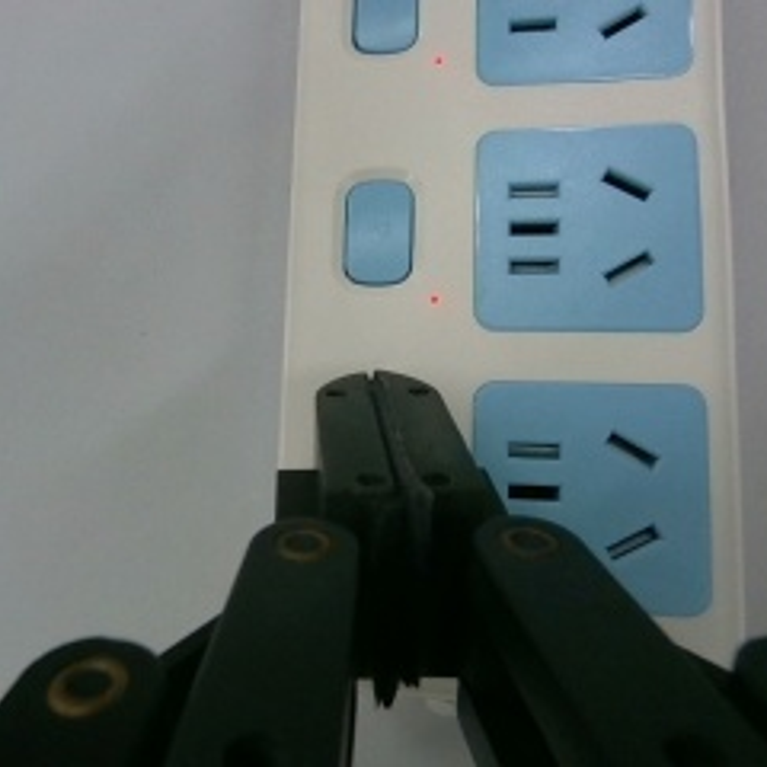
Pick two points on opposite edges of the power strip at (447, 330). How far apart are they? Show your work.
True size ≈ 7.0 cm
Opposite edges: (286, 330), (730, 330)
Apparent size = 730 - 286 = 444 px
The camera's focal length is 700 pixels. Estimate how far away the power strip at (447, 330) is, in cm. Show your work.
Distance = focal length * true size / apparent size = 700 * 7.0 / 444 = 11.0 cm
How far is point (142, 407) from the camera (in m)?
0.15
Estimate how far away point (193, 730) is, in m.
0.05
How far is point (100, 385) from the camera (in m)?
0.15
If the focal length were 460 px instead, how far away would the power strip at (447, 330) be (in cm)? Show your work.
Distance = focal length * true size / apparent size = 460 * 7.0 / 444 = 7.3 cm
